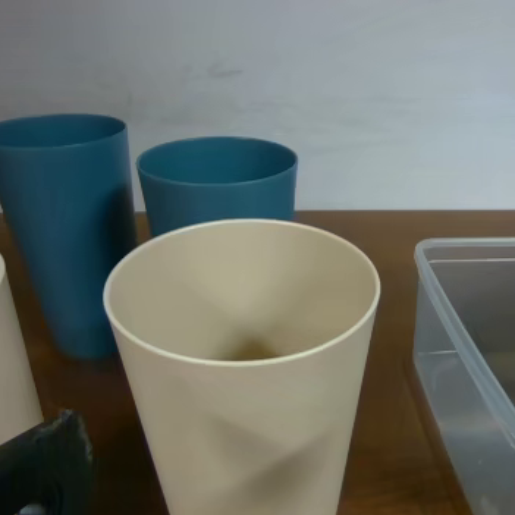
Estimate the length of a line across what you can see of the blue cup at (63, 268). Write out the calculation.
True size ≈ 18.0 cm
Endpoints: (49, 116), (71, 356)
Size in the image = √((71 - 49)² + (356 - 116)²) = 241 px
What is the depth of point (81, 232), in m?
0.313
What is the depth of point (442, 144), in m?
0.628
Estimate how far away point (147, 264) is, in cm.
17.6
